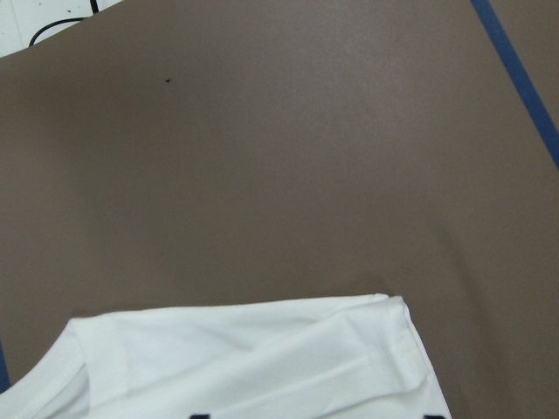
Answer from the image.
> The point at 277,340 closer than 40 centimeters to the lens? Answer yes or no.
Yes.
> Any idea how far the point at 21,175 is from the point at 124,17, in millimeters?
145
